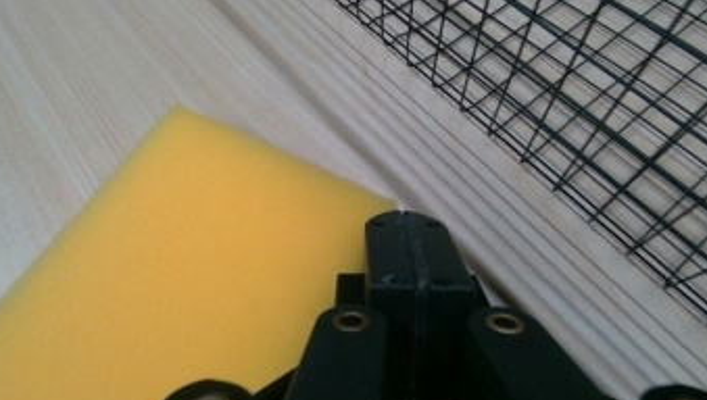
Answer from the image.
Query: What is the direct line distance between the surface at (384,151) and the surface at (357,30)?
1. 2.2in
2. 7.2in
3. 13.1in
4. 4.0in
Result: 1
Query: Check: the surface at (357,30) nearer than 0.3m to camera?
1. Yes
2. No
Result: 1
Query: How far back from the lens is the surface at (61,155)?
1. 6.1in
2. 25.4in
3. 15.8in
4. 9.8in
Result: 1
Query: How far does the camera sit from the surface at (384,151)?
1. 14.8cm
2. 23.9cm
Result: 1
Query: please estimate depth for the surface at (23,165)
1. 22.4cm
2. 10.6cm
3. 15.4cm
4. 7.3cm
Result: 3
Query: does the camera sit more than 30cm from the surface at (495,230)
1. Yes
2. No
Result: 2
